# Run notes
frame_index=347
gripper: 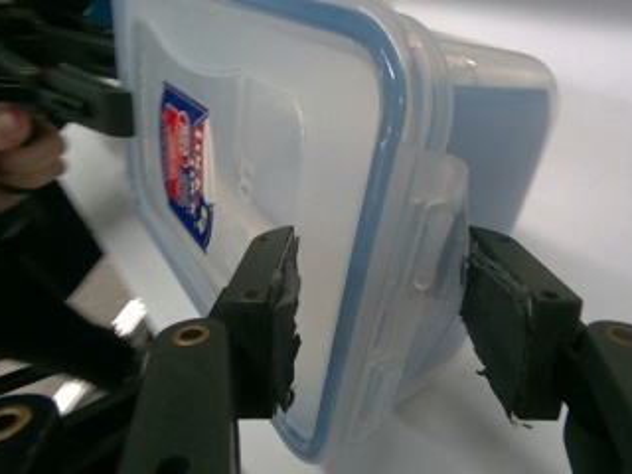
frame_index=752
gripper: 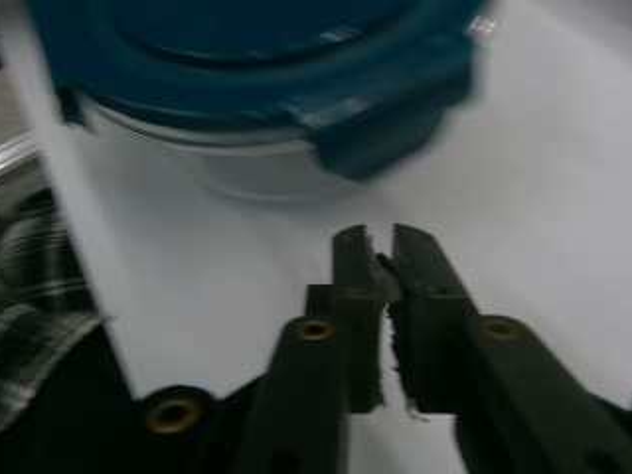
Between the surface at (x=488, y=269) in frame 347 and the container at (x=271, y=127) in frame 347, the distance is 0.08 meters.
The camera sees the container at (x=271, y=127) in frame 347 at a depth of 0.13 meters.
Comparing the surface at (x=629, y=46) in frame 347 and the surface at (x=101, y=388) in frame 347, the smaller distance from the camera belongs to the surface at (x=629, y=46) in frame 347.
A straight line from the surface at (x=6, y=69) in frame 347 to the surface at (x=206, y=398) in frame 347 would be 0.23 meters long.
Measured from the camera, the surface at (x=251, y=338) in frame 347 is 0.07 meters away.
